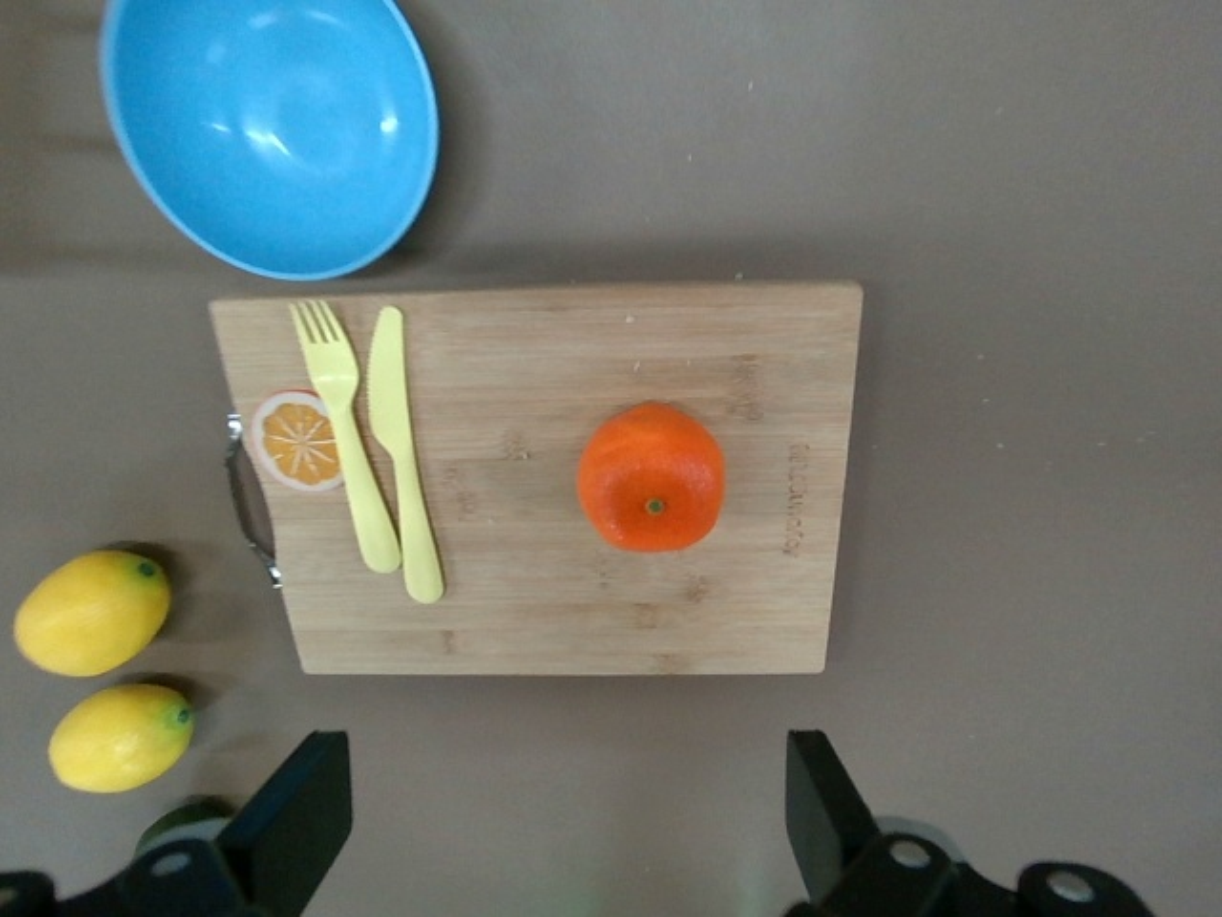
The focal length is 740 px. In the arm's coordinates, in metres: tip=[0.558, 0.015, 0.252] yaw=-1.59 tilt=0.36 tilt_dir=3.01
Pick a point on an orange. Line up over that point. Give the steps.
Orange: at (652, 469)
Going straight down, the gripper lands at: (615, 383)
Error right in the image ≈ 0.018 m
Error up in the image ≈ -0.022 m
Image right, in the arm's axes = (cos(yaw), sin(yaw)) = (cos(-1.59), sin(-1.59)) = (-0.019, -1.000)
Image up, in the arm's axes = (-sin(yaw), cos(yaw)) = (1.000, -0.019)
Move = error right × image right + error up × image up = 0.018 × (-0.019, -1.000) + (-0.022) × (1.000, -0.019) = (-0.022, -0.018) m
Target = tip + move = (0.558, 0.015) + (-0.022, -0.018) = (0.536, -0.003) m
Distance to move = √((-0.022)² + (-0.018)²) = 0.028 m
Lined up before the move (within 0.02 m)? 0.028 ≥ 0.02, so no
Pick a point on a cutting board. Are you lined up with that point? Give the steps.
Cutting board: at (516, 371)
Going straight down, the gripper lands at: (615, 383)
Error right in the image ≈ -0.051 m
Error up in the image ≈ 0.007 m
Image right, in the arm's axes = (cos(yaw), sin(yaw)) = (cos(-1.59), sin(-1.59)) = (-0.019, -1.000)
Image up, in the arm's axes = (-sin(yaw), cos(yaw)) = (1.000, -0.019)
Move = error right × image right + error up × image up = -0.051 × (-0.019, -1.000) + 0.007 × (1.000, -0.019) = (0.008, 0.051) m
Target = tip + move = (0.558, 0.015) + (0.008, 0.051) = (0.566, 0.066) m
Distance to move = √(0.008² + 0.051²) = 0.052 m
Lined up (within 0.02 m)? 0.052 ≥ 0.02, so no
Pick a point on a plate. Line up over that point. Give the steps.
Plate: at (273, 123)
Going straight down, the gripper lands at: (615, 383)
Error right in the image ≈ -0.154 m
Error up in the image ≈ 0.127 m
Image right, in the arm's axes = (cos(yaw), sin(yaw)) = (cos(-1.59), sin(-1.59)) = (-0.019, -1.000)
Image up, in the arm's axes = (-sin(yaw), cos(yaw)) = (1.000, -0.019)
Move = error right × image right + error up × image up = -0.154 × (-0.019, -1.000) + 0.127 × (1.000, -0.019) = (0.130, 0.152) m
Target = tip + move = (0.558, 0.015) + (0.130, 0.152) = (0.688, 0.167) m
Distance to move = √(0.130² + 0.152²) = 0.200 m
Lined up before the move (within 0.02 m)? 0.200 ≥ 0.02, so no
